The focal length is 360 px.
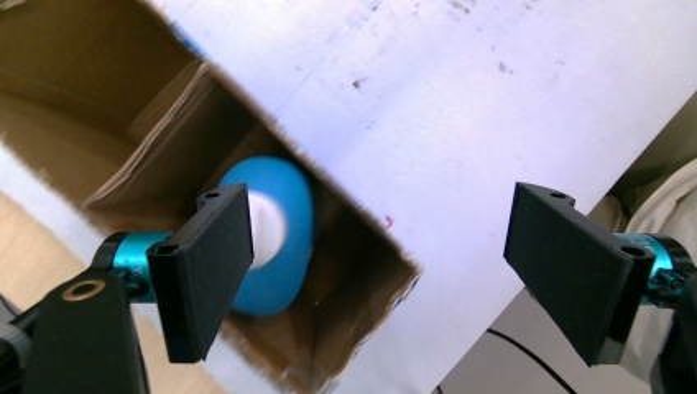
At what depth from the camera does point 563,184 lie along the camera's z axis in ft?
1.159

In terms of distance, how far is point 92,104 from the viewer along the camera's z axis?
0.903 ft

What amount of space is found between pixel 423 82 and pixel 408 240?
0.154 metres

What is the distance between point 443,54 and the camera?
0.345m

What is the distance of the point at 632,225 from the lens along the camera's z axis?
1.526ft

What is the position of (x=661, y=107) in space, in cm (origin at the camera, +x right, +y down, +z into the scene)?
(31.4, -9.0, 35.5)

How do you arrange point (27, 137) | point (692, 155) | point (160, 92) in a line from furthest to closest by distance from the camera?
point (692, 155)
point (160, 92)
point (27, 137)

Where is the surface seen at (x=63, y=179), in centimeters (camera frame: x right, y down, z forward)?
(-15.0, -0.9, 18.6)

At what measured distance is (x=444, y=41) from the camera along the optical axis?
34.4cm

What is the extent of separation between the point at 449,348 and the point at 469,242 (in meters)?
0.109

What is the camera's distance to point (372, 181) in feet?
1.132

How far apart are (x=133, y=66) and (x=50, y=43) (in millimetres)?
73

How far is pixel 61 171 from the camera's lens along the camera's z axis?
7.51 inches

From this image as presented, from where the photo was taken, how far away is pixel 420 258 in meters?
0.350

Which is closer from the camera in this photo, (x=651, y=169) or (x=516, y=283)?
(x=516, y=283)

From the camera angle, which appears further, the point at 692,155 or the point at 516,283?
the point at 692,155

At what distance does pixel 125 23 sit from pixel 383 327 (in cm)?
33.1
